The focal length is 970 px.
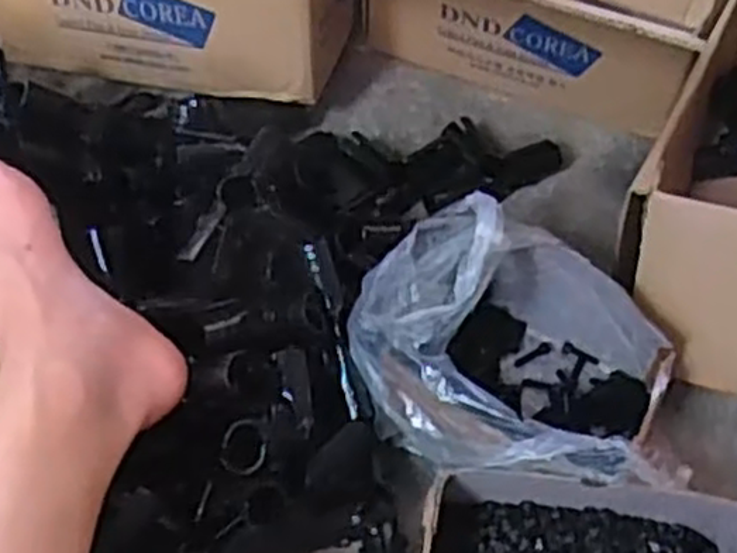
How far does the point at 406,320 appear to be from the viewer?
2.199 ft

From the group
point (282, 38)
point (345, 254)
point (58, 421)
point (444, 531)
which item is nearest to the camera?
point (58, 421)

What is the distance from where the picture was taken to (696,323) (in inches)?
28.68

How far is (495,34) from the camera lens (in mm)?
906

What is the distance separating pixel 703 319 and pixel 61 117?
50.8cm

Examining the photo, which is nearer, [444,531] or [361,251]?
[444,531]

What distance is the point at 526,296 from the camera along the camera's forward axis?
31.56 inches

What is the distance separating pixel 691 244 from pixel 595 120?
0.293 m

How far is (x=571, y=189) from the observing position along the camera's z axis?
903 millimetres

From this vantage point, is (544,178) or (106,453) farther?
(544,178)

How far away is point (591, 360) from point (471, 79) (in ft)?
1.122

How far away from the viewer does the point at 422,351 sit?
63.8 centimetres

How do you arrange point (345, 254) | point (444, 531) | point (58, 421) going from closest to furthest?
1. point (58, 421)
2. point (444, 531)
3. point (345, 254)

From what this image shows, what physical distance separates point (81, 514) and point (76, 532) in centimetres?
1.2

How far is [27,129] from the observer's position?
0.725m

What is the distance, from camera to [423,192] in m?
0.875

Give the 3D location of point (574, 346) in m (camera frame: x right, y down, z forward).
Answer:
(0.169, 0.057, 0.792)

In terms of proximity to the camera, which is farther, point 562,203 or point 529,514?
point 562,203

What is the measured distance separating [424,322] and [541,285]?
156 millimetres

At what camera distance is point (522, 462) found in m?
0.629

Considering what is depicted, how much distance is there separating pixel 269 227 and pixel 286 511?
0.204m

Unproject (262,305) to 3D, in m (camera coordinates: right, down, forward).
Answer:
(-0.076, 0.021, 0.703)

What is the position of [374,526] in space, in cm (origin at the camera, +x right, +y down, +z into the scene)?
(0.4, 17.5, 68.2)
